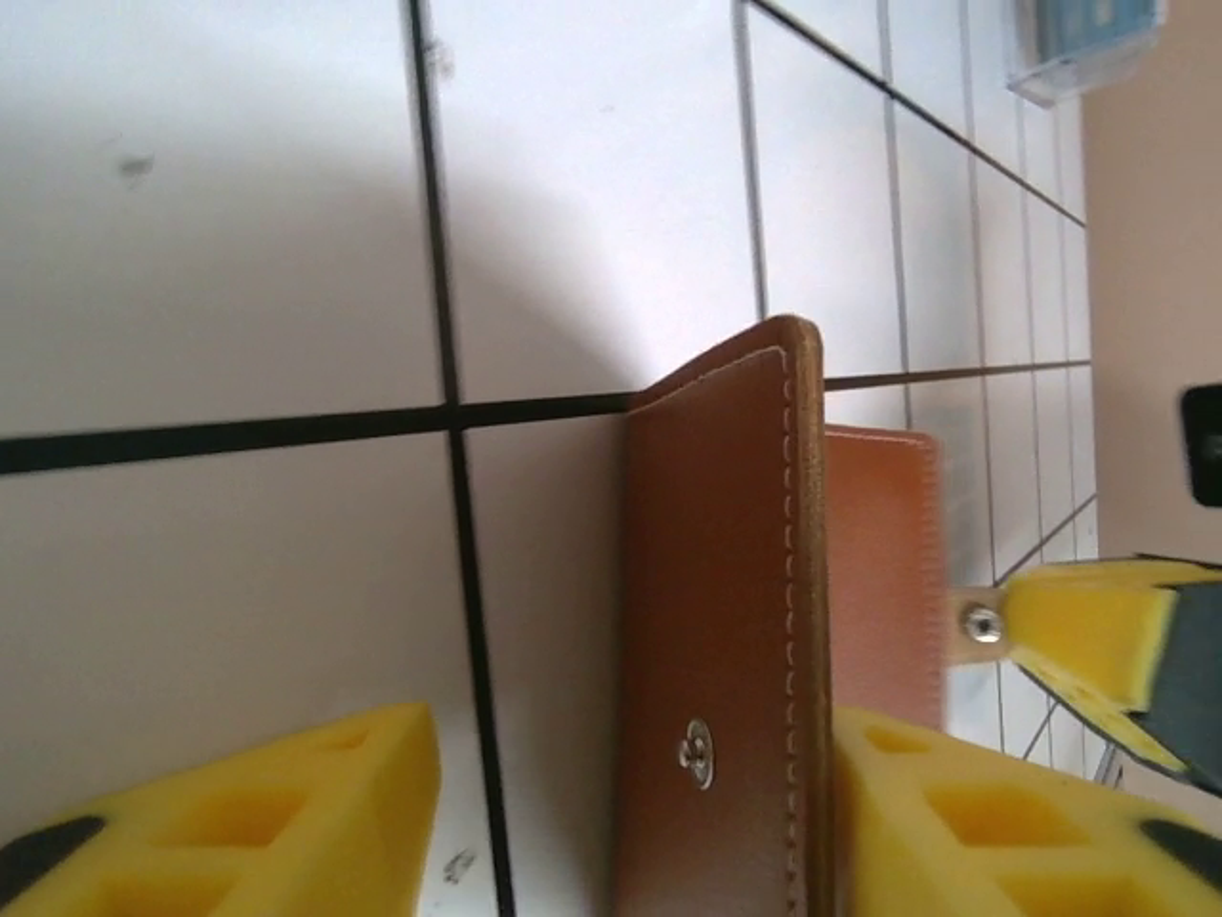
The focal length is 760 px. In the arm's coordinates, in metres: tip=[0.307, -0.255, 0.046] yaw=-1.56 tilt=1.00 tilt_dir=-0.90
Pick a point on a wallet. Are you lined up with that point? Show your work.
Wallet: pixel (783, 562)
Spot straight below the gripper: (445, 698)
Offset right in the picture ≈ 0.003 m
Offset up in the picture ≈ 0.022 m
Picture right, in the arm's axes = (cos(yaw), sin(yaw)) = (cos(-1.56), sin(-1.56)) = (0.011, -1.000)
Picture up, in the arm's axes = (-sin(yaw), cos(yaw)) = (1.000, 0.011)
Move = offset right × picture right + offset up × picture up = 0.003 × (0.011, -1.000) + 0.022 × (1.000, 0.011) = (0.022, -0.003) m
New position = tip + move = (0.307, -0.255) + (0.022, -0.003) = (0.329, -0.258) m
Distance to move = √(0.022² + (-0.003)²) = 0.022 m
Lined up (within 0.02 m)? 0.022 ≥ 0.02, so no
